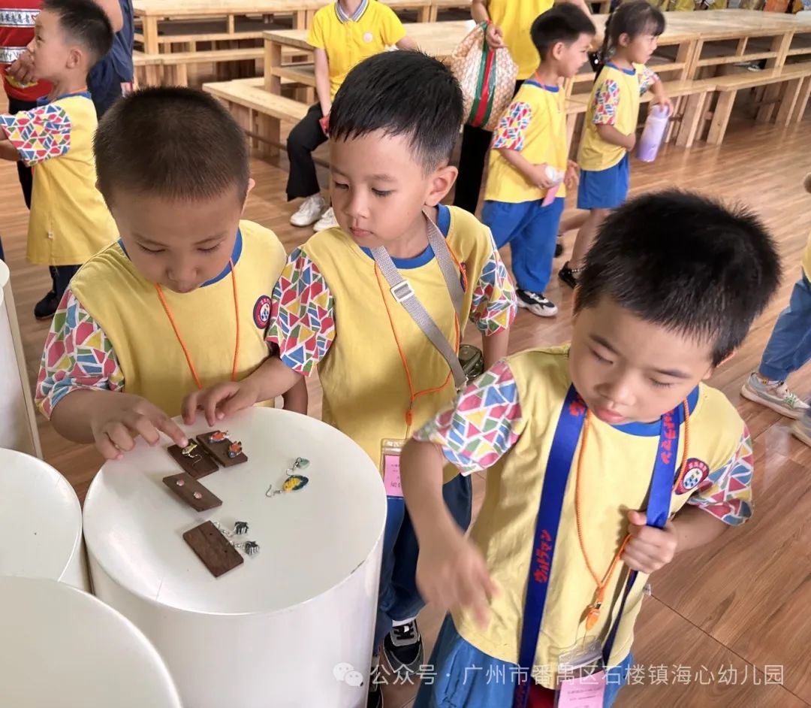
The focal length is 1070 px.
Compute the norm of the vector from the black sneaker located at (404, 649) to the boy in yellow t-shirt located at (163, 276). Reply in plain English.

The estimated distance from the boy in yellow t-shirt located at (163, 276) to the black sneaker located at (404, 649) is 0.72 m.

Looking at this photo, is the wooden block located at (212, 549) or the purple water bottle located at (652, 133) farther from where the picture was taken? Reply in plain English.

Given the wooden block located at (212, 549) and the purple water bottle located at (652, 133), the farther one from the lens is the purple water bottle.

What is the distance between the camera and the spot at (432, 146)? Reply in plain English.

The camera is separated from the spot at (432, 146) by 1.31 m.

Judging from the image, how far is the purple water bottle located at (652, 133) from the wooden block located at (212, 549)? Reply in plain English.

The purple water bottle located at (652, 133) and the wooden block located at (212, 549) are 2.34 m apart.

Are the camera and the boy in yellow t-shirt located at (163, 276) separated by more than 2 m? Return a boolean.

False

Please estimate how far the spot at (432, 146) lies from the spot at (179, 190). Reply in plain English.

The straight-line distance between the spot at (432, 146) and the spot at (179, 190) is 0.32 m.

what depth is the black sneaker located at (404, 649) at
Reply in plain English.

In camera coordinates, the black sneaker located at (404, 649) has a depth of 1.63 m.

Tell me the distance between the spot at (556, 387) and the spot at (330, 515). Reply in plain English.

The Euclidean distance from the spot at (556, 387) to the spot at (330, 515) measures 0.28 m.

